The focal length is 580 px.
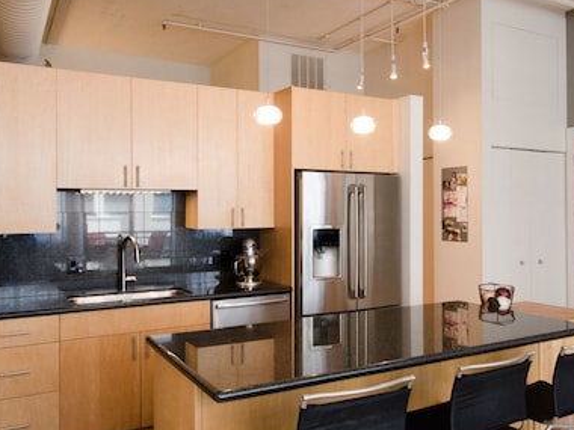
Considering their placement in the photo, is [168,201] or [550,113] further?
[550,113]

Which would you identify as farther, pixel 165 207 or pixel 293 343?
pixel 165 207

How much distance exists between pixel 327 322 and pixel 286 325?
200 millimetres

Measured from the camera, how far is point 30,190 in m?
3.77

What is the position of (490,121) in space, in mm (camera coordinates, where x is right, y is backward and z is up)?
(1888, -5200, 871)

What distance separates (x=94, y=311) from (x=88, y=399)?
51cm

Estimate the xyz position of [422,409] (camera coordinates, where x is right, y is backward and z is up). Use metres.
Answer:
(0.57, -2.41, -0.82)

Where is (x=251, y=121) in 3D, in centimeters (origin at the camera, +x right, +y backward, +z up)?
(-26, -445, 71)

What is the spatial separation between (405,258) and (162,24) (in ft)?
11.5

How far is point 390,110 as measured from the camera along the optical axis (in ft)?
15.4

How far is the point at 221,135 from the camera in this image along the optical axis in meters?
4.33

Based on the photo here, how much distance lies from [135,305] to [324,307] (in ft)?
4.48

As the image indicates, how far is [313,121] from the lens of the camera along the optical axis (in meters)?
4.40

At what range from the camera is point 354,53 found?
280 inches

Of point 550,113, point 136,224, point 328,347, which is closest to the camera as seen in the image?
point 328,347

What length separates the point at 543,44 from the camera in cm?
554

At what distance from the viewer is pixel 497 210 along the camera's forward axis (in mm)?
5252

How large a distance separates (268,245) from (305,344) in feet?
7.57

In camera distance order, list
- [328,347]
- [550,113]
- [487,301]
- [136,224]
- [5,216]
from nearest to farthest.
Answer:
[328,347] < [487,301] < [5,216] < [136,224] < [550,113]

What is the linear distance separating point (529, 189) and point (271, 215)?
2.69 m

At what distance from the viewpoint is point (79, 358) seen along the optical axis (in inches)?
141

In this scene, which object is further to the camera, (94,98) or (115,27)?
(115,27)

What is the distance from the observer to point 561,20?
18.6 ft
